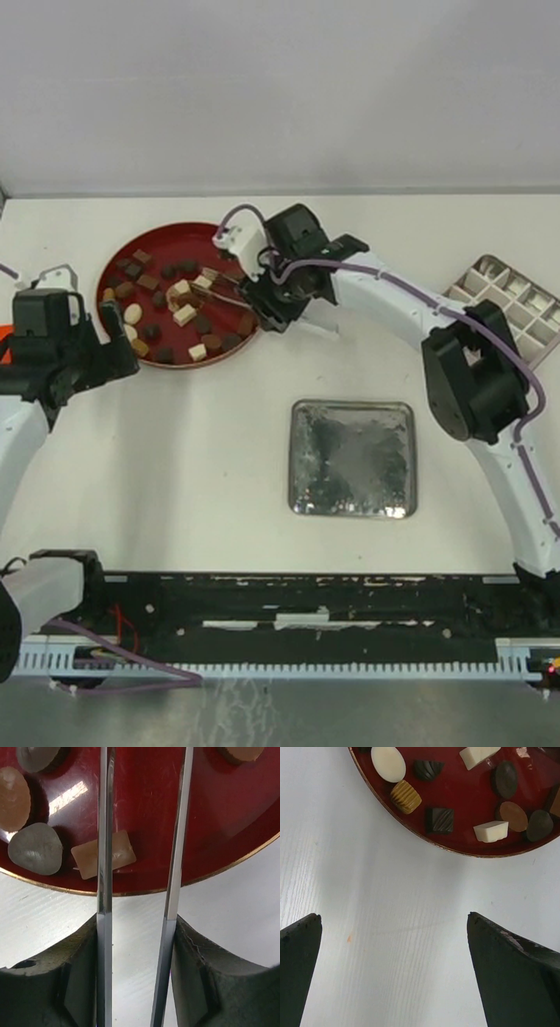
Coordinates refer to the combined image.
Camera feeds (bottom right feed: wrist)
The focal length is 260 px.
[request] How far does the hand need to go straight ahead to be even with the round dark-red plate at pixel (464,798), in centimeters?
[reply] About 16.3 cm
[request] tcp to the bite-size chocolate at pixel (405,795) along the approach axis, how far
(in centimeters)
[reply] About 13.2 cm
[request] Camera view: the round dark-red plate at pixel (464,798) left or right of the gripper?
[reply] Right
